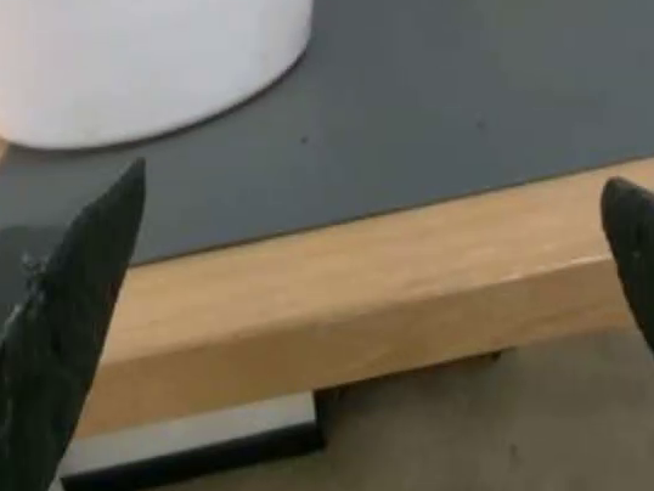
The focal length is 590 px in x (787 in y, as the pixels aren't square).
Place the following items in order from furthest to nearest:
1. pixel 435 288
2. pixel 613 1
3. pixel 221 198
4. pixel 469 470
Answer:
pixel 469 470 → pixel 613 1 → pixel 221 198 → pixel 435 288

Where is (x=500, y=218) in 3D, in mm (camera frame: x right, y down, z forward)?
(61, -8, 209)

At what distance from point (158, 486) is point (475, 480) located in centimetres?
58.7

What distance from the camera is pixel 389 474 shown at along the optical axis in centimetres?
108.7

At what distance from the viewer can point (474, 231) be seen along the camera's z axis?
20.7cm

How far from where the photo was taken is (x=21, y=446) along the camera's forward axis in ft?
0.28

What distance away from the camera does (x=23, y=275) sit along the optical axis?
3.62 inches

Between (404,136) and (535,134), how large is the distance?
0.05m

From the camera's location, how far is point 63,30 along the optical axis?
0.25m

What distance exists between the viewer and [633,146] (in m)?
0.23

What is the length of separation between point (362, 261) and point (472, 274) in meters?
0.04

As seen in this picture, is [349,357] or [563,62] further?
[563,62]

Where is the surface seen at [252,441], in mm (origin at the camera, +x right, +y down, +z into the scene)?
(-140, 275, 1133)

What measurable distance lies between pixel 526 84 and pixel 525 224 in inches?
3.54

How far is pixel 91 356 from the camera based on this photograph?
106mm

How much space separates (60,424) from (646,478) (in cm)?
113.2

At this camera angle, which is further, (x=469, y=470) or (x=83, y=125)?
(x=469, y=470)

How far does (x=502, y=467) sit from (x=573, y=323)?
3.085 feet

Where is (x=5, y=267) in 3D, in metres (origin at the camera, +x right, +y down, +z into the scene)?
(-0.051, 0.003, 0.093)

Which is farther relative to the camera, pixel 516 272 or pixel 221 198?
pixel 221 198

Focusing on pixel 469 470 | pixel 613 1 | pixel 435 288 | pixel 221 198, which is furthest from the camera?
pixel 469 470

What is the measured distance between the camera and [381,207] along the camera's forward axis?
0.723 ft

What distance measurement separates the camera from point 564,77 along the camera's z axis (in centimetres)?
27.5
